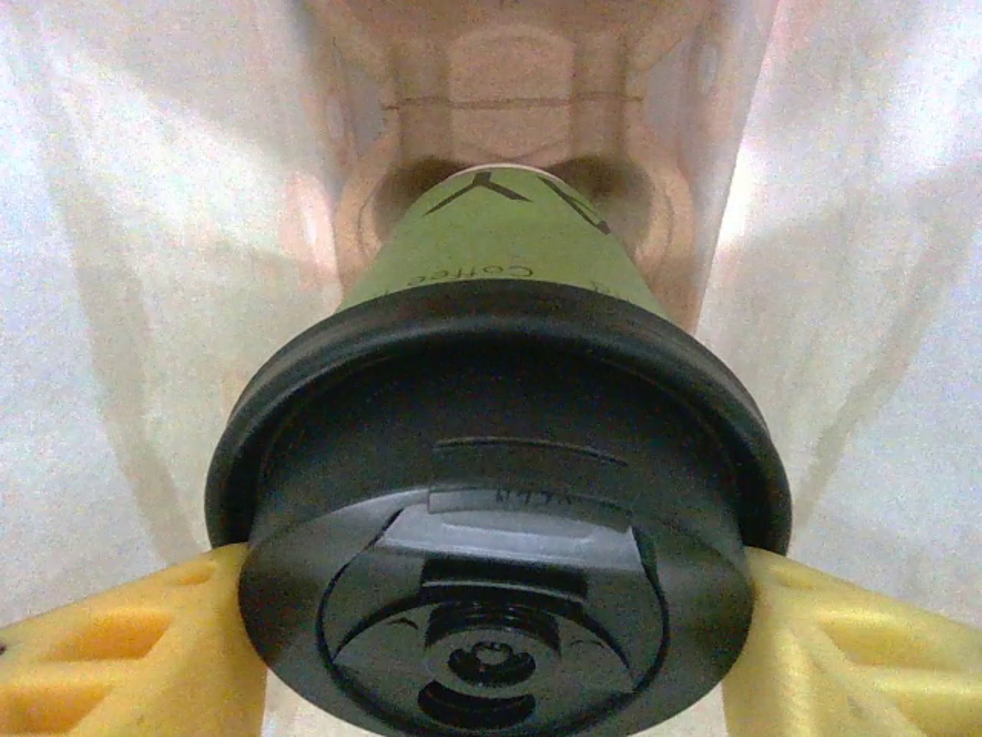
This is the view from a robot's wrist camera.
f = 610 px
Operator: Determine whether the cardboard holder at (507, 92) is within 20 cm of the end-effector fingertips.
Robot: Yep
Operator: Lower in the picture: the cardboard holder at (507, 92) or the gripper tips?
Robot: The gripper tips
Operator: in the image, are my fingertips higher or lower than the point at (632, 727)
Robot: Higher
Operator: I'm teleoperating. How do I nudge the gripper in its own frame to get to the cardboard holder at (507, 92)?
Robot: 0.3 cm right, 6.6 cm up and 11.7 cm forward
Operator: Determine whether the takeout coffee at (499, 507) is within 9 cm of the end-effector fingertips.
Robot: Yep
